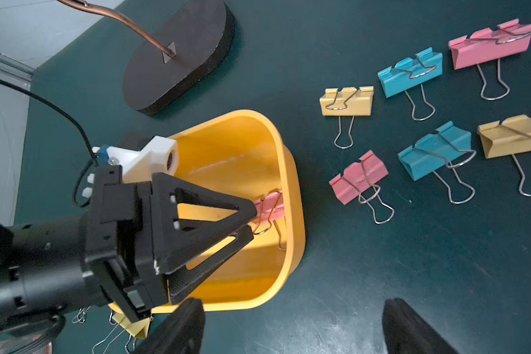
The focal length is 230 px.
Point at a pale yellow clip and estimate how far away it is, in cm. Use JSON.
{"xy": [346, 100], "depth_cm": 22.0}
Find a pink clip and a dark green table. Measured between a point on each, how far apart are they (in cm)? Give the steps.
Pink clip: at (490, 47), depth: about 19.9 cm
Dark green table: at (395, 266), depth: about 20.8 cm
Gap across the image: about 19.9 cm
Depth gap = 20.8 - 19.9 = 0.9 cm
Straight-line distance = sqrt(gap across the image^2 + depth gap^2) = sqrt(19.9^2 + 0.9^2) = 19.9 cm
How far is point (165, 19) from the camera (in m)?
0.413
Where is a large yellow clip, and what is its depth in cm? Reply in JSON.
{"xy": [528, 133], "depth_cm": 17.1}
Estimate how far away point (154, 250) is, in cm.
13.1
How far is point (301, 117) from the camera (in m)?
0.271
